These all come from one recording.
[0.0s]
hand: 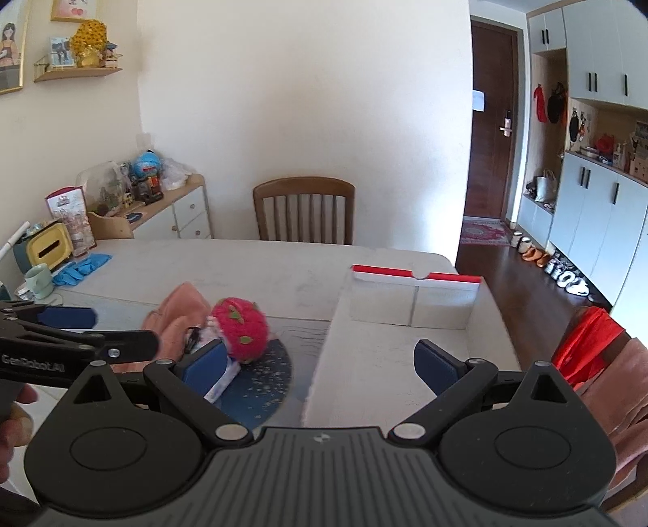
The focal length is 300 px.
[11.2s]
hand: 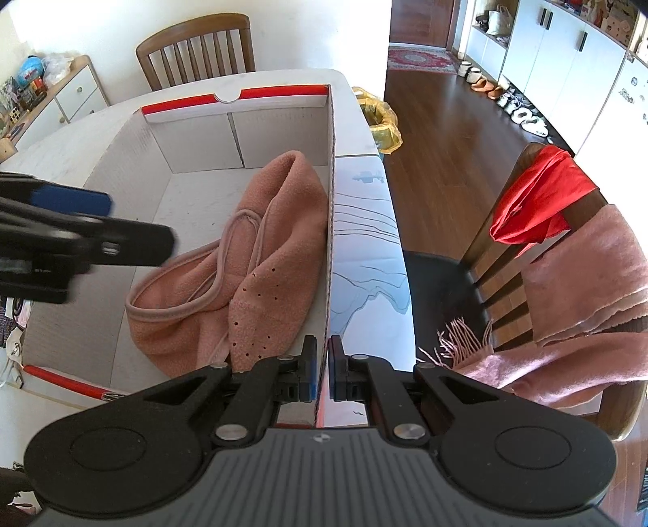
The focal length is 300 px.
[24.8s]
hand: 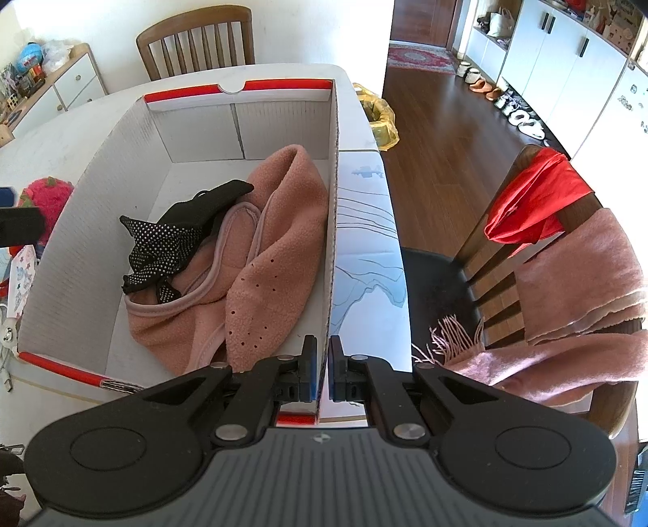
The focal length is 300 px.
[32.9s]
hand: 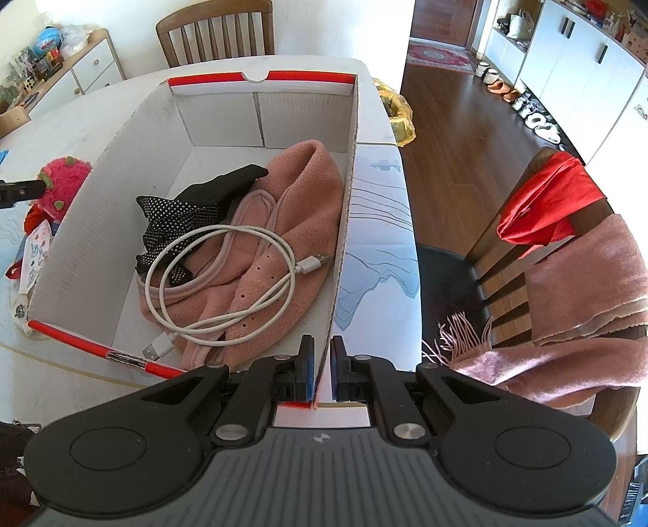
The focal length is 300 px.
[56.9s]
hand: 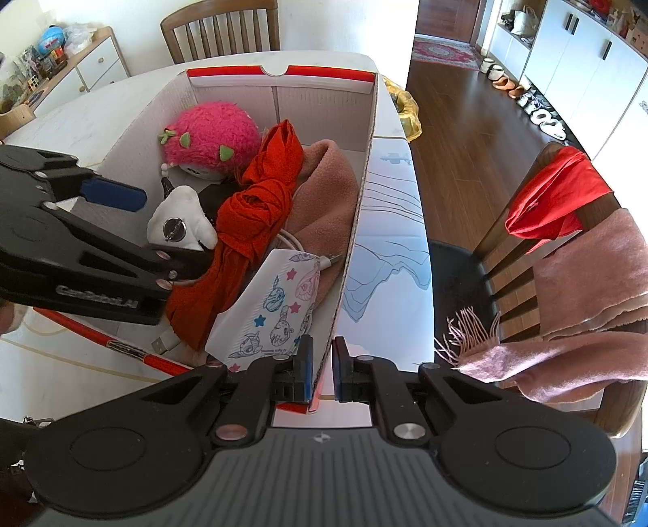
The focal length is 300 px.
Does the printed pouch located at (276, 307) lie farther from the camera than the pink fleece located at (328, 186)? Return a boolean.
False
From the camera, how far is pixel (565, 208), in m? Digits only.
0.339
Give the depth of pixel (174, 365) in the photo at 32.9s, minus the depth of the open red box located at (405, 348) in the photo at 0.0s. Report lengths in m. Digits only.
-0.221
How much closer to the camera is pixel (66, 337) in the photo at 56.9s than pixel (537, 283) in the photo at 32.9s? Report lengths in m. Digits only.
0.159
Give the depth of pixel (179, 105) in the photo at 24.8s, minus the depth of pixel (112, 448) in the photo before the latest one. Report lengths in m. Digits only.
0.211
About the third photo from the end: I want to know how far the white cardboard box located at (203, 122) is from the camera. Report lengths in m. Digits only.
0.278
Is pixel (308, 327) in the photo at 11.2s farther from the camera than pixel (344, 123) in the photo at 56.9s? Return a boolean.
False
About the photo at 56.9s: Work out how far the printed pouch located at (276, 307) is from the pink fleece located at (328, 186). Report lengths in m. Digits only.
0.110
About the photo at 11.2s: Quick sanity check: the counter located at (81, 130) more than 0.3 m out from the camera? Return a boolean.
True
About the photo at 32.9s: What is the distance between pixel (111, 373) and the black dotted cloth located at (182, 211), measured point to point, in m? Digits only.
0.164
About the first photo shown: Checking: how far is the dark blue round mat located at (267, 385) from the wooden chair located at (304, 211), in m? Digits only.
1.056
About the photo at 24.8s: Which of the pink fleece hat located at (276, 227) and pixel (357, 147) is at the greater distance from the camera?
pixel (357, 147)
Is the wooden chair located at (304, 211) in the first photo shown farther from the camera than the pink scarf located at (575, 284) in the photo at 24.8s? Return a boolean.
True
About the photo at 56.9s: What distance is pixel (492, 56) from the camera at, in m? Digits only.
1.879
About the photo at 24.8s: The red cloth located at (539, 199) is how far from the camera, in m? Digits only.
0.359
